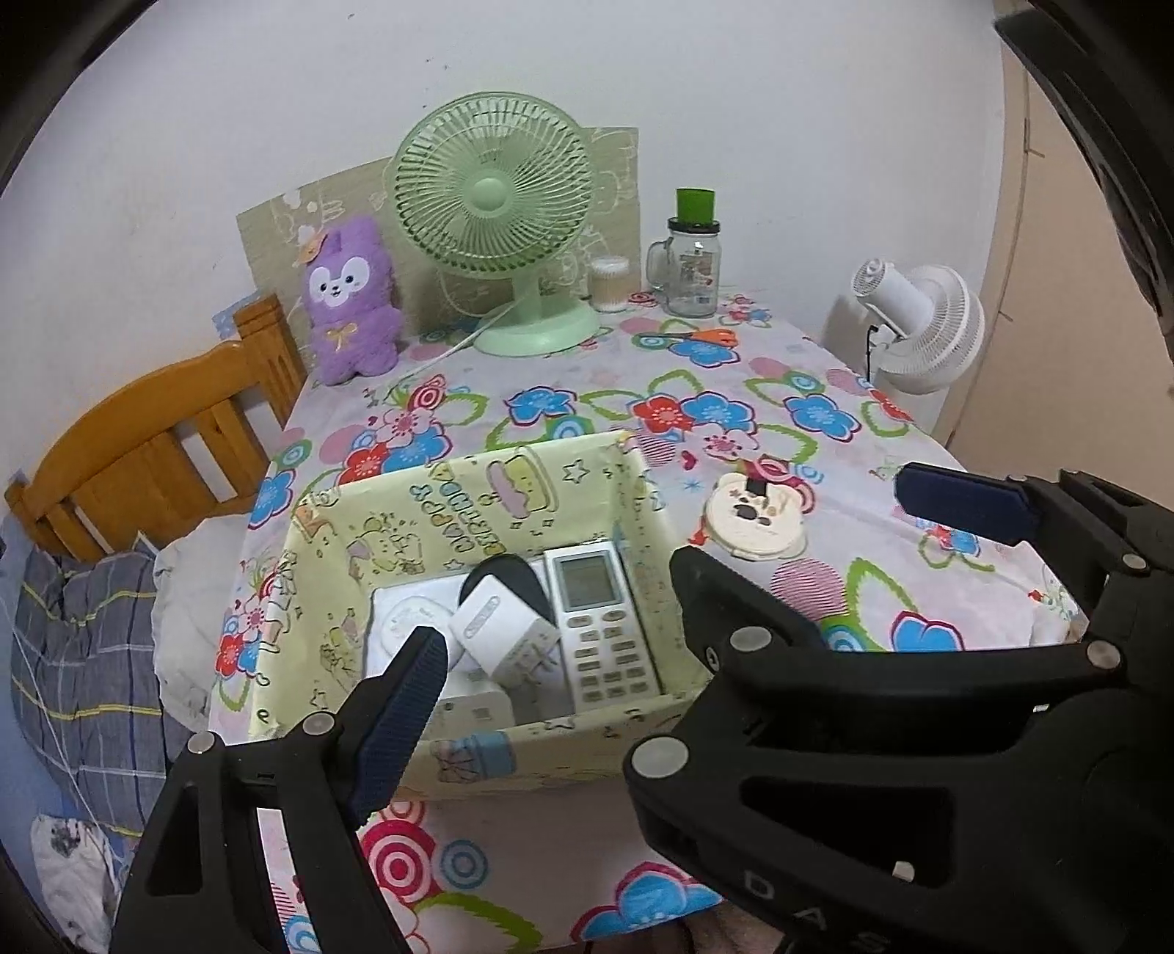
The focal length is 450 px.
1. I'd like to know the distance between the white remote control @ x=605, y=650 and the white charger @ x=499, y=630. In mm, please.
It comes to 56 millimeters.
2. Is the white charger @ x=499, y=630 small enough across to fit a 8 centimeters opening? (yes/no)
Yes.
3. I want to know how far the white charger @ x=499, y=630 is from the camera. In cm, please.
About 21.3 centimeters.
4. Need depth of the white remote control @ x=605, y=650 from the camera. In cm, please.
Roughly 22.7 centimeters.
